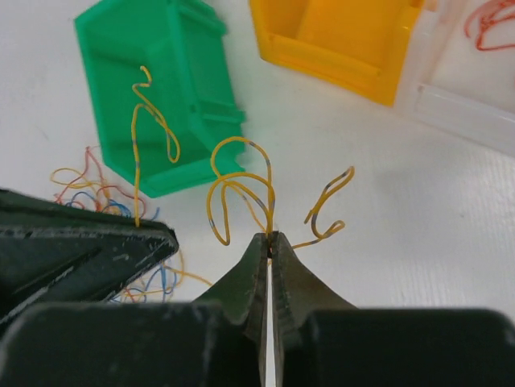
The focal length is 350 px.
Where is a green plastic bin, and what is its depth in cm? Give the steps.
Pixel: (160, 35)
Endpoints: (94, 106), (228, 77)
Size in the image = √((228 − 94)² + (106 − 77)²) = 137 px
Physical size ≈ 12.9 cm
Depth = focal length × physical size ÷ size in the image = 350 × 12.9 ÷ 137 = 33.0 cm
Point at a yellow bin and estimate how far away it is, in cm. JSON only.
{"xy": [337, 39], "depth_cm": 29.6}
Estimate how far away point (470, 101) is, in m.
0.221
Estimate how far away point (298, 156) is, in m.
0.324
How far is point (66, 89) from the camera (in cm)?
46.7
